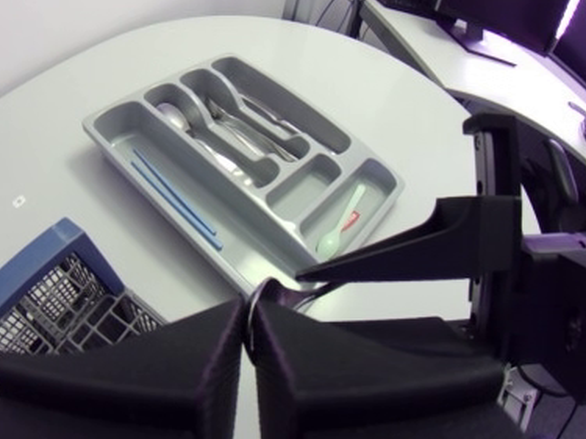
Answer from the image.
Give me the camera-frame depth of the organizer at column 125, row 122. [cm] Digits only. 44.1
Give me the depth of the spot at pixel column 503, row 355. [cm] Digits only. 12.4
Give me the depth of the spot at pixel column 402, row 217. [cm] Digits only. 49.7
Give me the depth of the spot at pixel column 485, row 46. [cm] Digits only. 111.9
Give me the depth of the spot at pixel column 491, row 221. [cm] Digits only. 12.1
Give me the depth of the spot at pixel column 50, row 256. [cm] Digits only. 13.9
